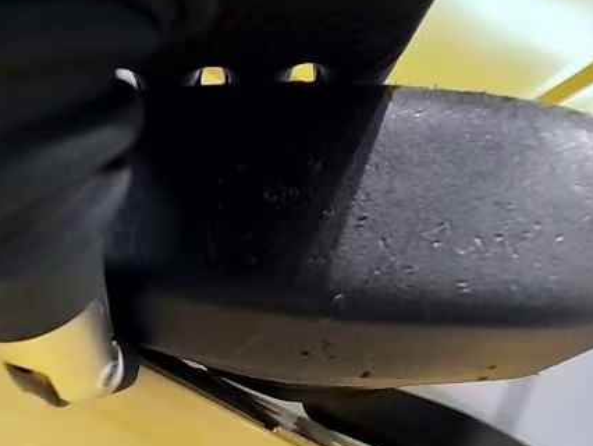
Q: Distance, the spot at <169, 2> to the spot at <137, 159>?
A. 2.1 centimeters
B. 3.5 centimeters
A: B
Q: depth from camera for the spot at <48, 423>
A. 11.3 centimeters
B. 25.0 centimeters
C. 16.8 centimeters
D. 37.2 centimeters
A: C
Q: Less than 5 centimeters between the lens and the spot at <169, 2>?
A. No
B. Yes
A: A
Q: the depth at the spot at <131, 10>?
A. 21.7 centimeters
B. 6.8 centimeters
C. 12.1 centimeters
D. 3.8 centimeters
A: B
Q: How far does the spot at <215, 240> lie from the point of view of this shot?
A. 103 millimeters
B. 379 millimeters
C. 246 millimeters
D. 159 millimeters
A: A
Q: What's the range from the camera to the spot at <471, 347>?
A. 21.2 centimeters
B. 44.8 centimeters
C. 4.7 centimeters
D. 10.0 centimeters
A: D
